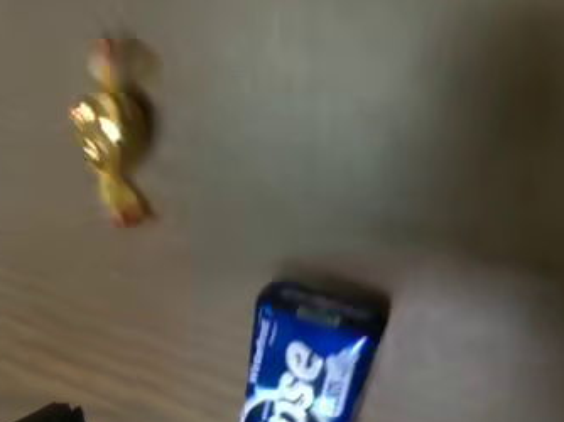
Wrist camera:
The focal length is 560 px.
> Where, left or right, would the gold candy at (113, 134) be in a left-right mirrored copy of the picture?
a) left
b) right
b
> Would a robot be mistaken if it reported that the mint pack appears left of the gold candy at (113, 134) in the camera image?
a) yes
b) no
a
> With y measured upward from the image's bottom edge, is the y of the gold candy at (113, 134) greater than the y of the mint pack?
a) yes
b) no
a
> If paint floods the photo upward from the bottom, does the mint pack stay clear of it longer than the gold candy at (113, 134)?
a) yes
b) no
b
